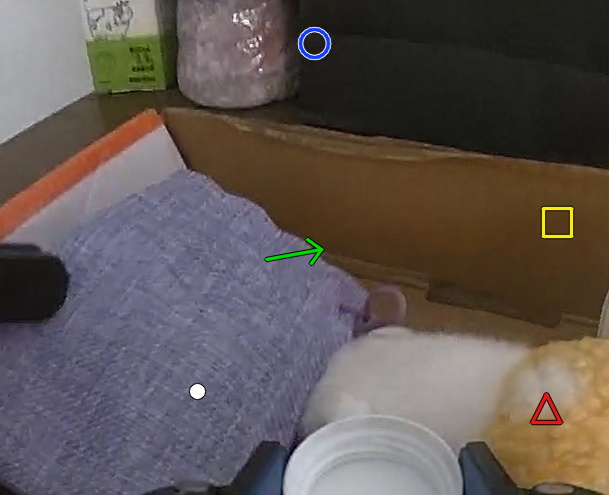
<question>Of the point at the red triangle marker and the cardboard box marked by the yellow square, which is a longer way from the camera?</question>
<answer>My answer is the cardboard box marked by the yellow square.</answer>
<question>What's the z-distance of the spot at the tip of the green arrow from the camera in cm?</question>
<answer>About 31.5 cm from the camera.</answer>
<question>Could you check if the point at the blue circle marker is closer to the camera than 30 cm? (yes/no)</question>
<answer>no</answer>
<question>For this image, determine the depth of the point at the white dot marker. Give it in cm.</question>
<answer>It's roughly 19.2 cm from the lens.</answer>
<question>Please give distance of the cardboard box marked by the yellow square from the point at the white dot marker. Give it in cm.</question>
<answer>The distance is about 14.8 cm.</answer>
